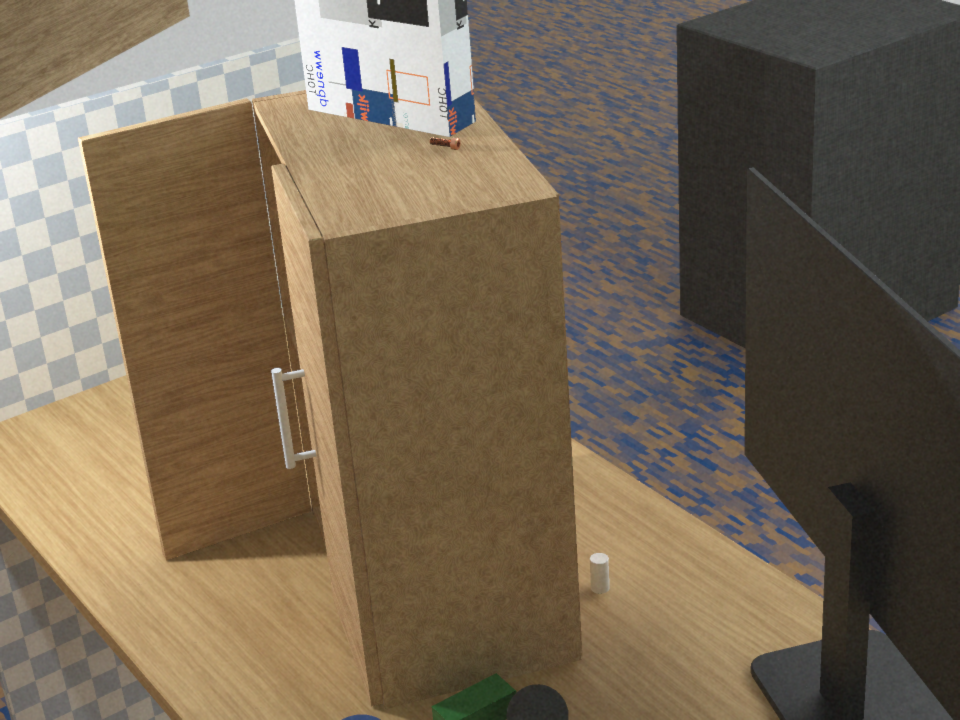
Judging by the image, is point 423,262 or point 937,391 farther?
point 423,262

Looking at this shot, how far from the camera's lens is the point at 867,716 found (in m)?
1.755

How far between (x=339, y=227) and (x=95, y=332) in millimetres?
1027

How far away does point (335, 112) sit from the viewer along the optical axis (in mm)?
1839

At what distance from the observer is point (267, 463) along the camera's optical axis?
6.954ft

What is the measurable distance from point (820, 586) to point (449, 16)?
2037 millimetres

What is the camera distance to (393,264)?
158.4 cm

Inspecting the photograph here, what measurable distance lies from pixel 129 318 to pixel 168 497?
25.8 cm

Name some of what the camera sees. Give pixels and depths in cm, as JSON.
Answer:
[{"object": "bolt", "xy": [446, 142], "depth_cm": 172.5}]

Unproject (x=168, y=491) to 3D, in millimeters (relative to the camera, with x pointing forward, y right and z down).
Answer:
(2068, -393, 166)

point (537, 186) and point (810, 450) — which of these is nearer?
point (537, 186)

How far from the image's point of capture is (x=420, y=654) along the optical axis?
181.4cm

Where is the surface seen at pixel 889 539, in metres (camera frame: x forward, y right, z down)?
(1.604, 0.401, 0.176)

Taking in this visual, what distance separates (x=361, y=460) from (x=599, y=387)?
254.6 centimetres

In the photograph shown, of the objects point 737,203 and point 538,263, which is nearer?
point 538,263

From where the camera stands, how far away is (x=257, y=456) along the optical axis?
210.8 cm

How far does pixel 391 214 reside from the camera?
5.225ft

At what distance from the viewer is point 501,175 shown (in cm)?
165.8
